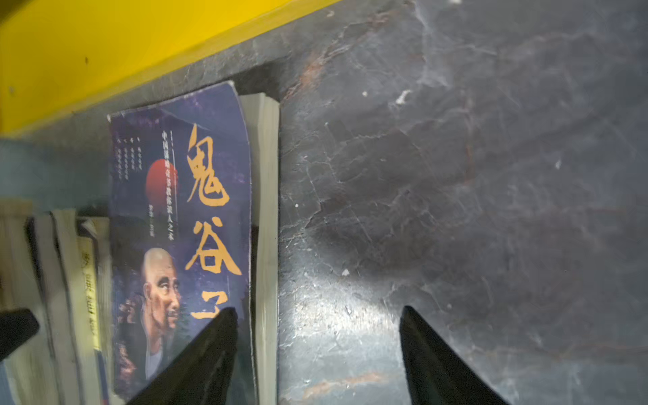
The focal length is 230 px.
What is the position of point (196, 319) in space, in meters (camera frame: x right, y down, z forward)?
(-0.078, 0.073, 0.146)

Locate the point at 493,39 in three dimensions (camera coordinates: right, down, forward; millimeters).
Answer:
(81, -68, 105)

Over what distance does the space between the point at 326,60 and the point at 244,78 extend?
58mm

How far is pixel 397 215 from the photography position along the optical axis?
0.398 feet

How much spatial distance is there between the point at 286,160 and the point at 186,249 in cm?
8.5

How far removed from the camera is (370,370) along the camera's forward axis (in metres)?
0.129

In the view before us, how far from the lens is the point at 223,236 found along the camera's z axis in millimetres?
133

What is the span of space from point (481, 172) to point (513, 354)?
0.266 ft

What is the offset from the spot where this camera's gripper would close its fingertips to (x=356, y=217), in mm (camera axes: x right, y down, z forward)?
(21, -40, 34)

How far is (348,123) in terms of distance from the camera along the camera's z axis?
0.129 metres

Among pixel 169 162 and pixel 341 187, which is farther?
pixel 169 162

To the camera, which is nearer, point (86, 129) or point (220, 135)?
point (220, 135)

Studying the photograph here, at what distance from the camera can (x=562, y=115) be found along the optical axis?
9.7cm

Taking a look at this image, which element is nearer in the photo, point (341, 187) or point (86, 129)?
point (341, 187)

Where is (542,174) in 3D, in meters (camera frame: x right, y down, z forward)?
(0.099, -0.009, 0.100)

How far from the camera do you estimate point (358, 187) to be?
0.420 feet

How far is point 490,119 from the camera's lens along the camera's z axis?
10.6 cm

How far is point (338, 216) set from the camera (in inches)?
5.23

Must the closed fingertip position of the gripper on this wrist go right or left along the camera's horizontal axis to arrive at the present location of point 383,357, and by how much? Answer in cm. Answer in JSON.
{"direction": "right", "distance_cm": 3.5}

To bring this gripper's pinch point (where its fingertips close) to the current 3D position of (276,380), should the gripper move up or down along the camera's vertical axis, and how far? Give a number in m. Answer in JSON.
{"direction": "down", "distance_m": 0.062}

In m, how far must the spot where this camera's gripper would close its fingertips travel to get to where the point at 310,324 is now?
0.052

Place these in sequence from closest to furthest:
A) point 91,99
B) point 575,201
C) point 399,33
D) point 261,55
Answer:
point 575,201 < point 399,33 < point 261,55 < point 91,99

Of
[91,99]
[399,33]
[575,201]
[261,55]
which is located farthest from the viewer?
[91,99]

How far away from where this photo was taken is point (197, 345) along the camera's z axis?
7.7 cm

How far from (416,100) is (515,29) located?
0.048 metres

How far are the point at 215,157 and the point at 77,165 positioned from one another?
19.2 centimetres

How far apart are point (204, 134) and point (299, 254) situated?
90mm
